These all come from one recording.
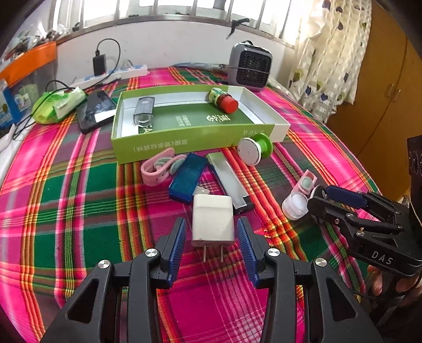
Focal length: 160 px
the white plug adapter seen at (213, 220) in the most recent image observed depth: 119 millimeters
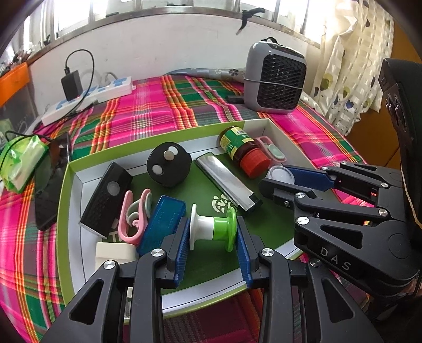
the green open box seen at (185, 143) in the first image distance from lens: 171 millimeters
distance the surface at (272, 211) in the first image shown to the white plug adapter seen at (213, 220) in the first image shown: 70 millimeters
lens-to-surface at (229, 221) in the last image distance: 105 millimeters
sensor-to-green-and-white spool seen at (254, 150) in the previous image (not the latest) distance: 171 millimeters
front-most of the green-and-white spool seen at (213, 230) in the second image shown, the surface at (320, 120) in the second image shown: The green-and-white spool seen at (213, 230) in the second image shown
